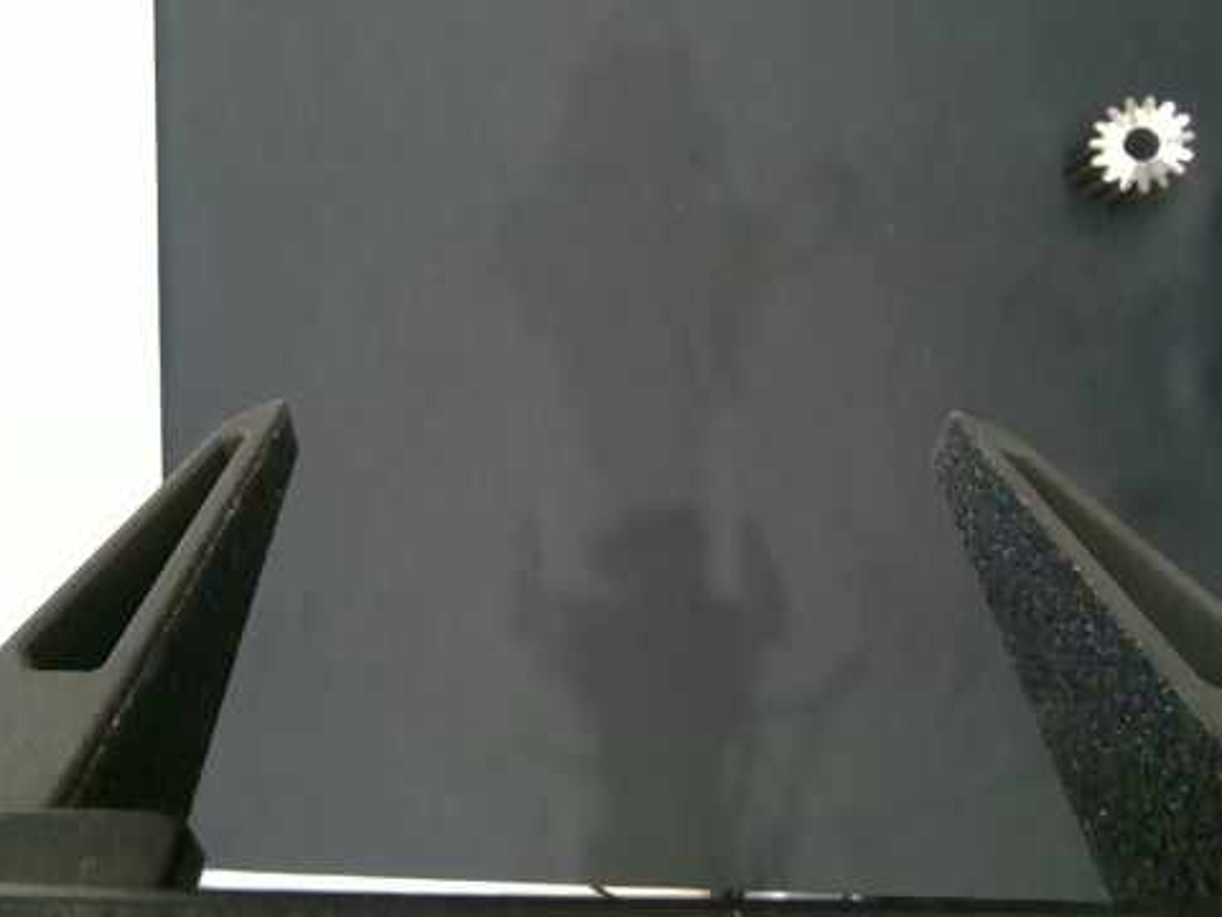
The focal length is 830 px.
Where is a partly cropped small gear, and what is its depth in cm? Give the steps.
Location: (1126, 164)
Edges: (1095, 124), (1169, 181)
Apparent span = √((1169 - 1095)² + (181 - 124)²) = 93 px
Real span ≈ 4.1 cm
Depth = focal length × real span / apparent span = 830 × 4.1 / 93 = 36.6 cm
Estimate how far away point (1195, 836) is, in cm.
7.3
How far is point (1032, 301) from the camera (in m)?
0.392
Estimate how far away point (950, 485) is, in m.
0.125
